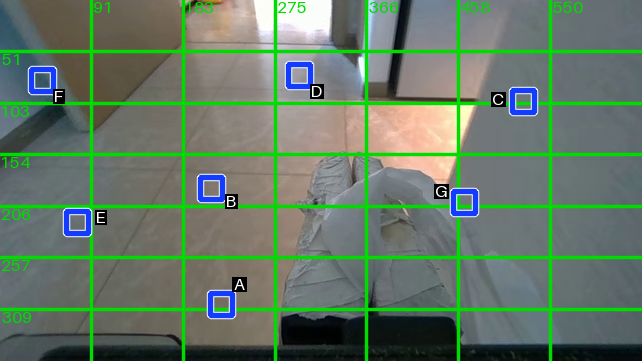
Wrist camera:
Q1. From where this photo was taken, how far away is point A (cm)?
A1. 77.8 cm

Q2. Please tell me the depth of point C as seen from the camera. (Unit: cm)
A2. 18.9 cm

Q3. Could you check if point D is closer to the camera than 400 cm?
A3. yes

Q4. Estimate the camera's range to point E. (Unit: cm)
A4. 95.9 cm

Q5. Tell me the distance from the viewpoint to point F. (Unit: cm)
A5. 131.6 cm

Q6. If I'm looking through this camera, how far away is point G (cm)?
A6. 28.7 cm

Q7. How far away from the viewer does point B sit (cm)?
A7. 107.4 cm

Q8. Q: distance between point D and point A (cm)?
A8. 126.9 cm

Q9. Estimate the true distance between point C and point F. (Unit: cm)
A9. 172.0 cm

